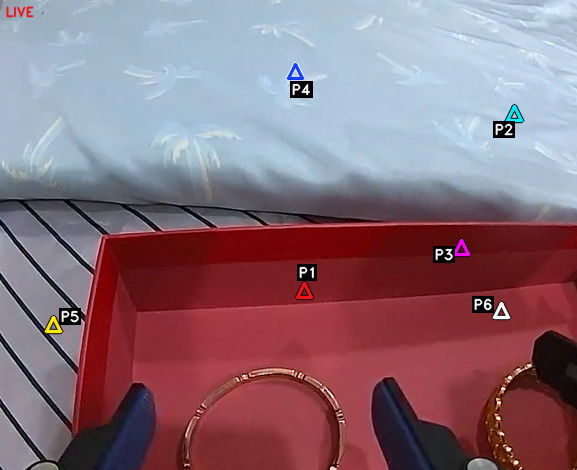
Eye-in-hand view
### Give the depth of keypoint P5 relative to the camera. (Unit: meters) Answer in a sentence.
Its depth is about 0.166 meters.

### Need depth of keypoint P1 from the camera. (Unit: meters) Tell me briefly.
Roughly 0.172 meters from the viewpoint.

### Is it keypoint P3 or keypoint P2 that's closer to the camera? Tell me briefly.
Looks like keypoint P3.

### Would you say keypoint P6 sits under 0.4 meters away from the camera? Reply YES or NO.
YES.

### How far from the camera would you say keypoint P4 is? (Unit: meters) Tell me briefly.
0.249 meters or so.

